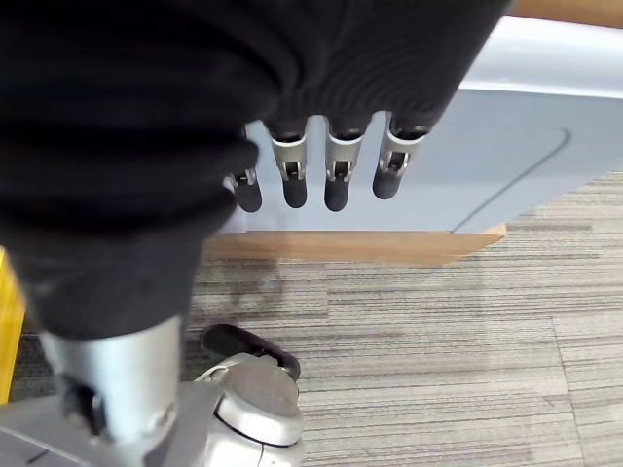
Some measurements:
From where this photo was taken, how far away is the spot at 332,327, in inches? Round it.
23 in
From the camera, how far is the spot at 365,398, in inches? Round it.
22 in
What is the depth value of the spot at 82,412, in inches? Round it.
4 in
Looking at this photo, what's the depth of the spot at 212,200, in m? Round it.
0.07 m
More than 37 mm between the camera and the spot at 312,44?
Yes
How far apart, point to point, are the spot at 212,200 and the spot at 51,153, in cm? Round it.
3 cm
